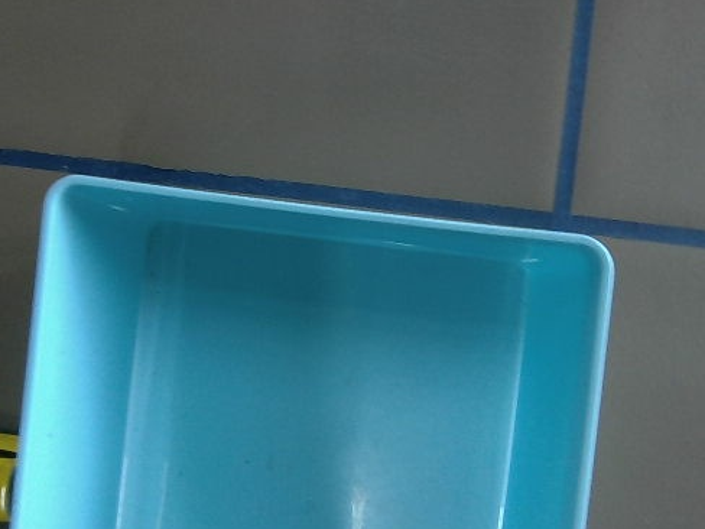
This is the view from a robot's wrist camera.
Q: What's the range from the camera to point column 2, row 320?
[1] 9.8cm
[2] 39.8cm
[3] 19.7cm
[4] 4.8cm
A: 2
Q: What's the camera's distance to point column 7, row 49?
[1] 8.5cm
[2] 3.9cm
[3] 39.7cm
[4] 18.4cm
A: 3
Q: How far is it from point column 7, row 49 over to point column 275, row 412?
[1] 15.1cm
[2] 8.5cm
[3] 47.6cm
[4] 26.8cm
A: 4
Q: Kindly provide the distance between point column 236, row 512 and point column 2, row 320.
[1] 71.5cm
[2] 35.9cm
[3] 18.1cm
[4] 142.2cm
A: 3
Q: Tell me how far into the scene point column 296, row 297 sits, measured from the camera.
[1] 68.4cm
[2] 38.9cm
A: 2
